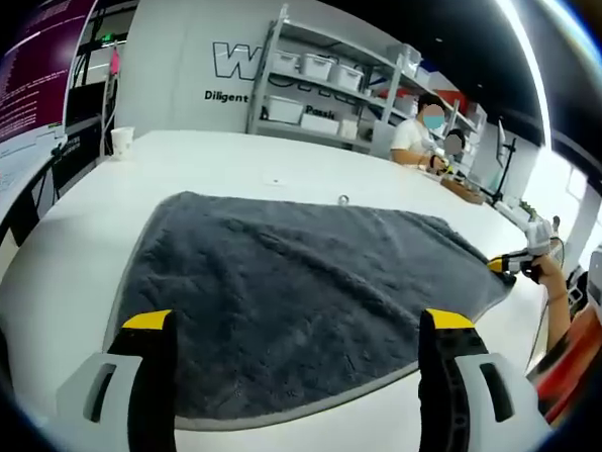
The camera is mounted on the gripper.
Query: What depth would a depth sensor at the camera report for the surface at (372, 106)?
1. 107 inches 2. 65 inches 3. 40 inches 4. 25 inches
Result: 1
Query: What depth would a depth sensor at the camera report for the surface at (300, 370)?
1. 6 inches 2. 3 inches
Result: 1
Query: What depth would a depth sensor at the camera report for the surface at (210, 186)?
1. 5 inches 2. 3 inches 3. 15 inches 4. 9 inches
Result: 3
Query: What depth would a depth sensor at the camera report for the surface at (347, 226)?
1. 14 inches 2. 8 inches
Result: 1
